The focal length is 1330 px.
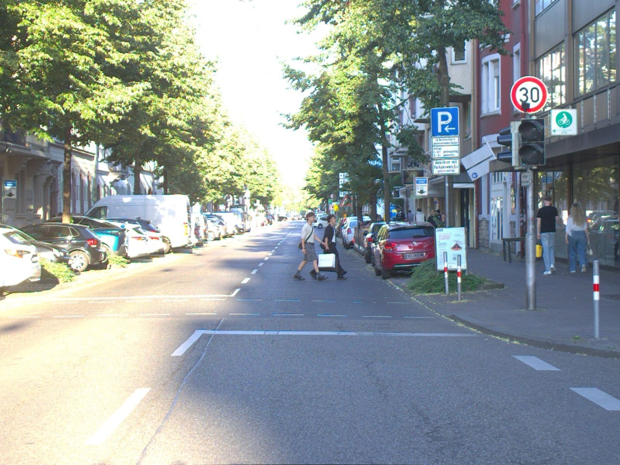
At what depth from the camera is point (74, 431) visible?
369 inches

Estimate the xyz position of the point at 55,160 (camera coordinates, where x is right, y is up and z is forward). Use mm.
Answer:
(-11560, 3251, 60308)

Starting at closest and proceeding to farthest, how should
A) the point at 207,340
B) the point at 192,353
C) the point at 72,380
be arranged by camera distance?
the point at 72,380, the point at 192,353, the point at 207,340

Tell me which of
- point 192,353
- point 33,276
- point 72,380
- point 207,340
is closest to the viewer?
point 72,380

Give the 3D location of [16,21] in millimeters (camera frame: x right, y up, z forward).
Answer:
(-7308, 5224, 33034)

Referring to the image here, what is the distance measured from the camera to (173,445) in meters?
8.84

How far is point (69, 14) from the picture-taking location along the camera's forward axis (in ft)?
104

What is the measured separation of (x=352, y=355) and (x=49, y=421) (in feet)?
17.9

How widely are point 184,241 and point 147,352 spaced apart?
43.8 meters

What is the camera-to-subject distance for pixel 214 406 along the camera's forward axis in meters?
10.6

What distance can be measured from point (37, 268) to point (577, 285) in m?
11.1

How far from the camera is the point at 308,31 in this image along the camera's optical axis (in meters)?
31.3

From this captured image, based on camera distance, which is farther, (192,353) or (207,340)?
(207,340)

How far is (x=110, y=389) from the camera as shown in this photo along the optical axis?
11603 millimetres

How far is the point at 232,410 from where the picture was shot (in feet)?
34.2

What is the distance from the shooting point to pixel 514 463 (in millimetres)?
8176

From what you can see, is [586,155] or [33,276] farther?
[586,155]

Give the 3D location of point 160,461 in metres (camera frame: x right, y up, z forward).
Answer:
(-0.93, -1.41, 8.24)

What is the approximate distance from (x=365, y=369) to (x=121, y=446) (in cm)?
512

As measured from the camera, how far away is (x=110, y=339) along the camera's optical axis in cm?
1680

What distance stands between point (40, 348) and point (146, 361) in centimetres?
223

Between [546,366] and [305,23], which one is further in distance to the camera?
[305,23]

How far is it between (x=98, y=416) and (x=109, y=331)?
7.94 m
